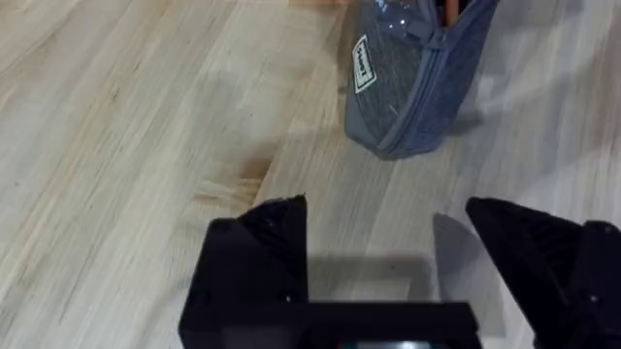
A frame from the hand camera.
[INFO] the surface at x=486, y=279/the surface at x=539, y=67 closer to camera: The surface at x=486, y=279
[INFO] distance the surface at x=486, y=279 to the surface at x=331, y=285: 4.4 inches
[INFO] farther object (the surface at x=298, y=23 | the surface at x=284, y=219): The surface at x=298, y=23
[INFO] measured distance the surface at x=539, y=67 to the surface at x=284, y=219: 10.8 inches
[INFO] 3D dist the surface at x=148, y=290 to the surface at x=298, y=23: 9.9 inches
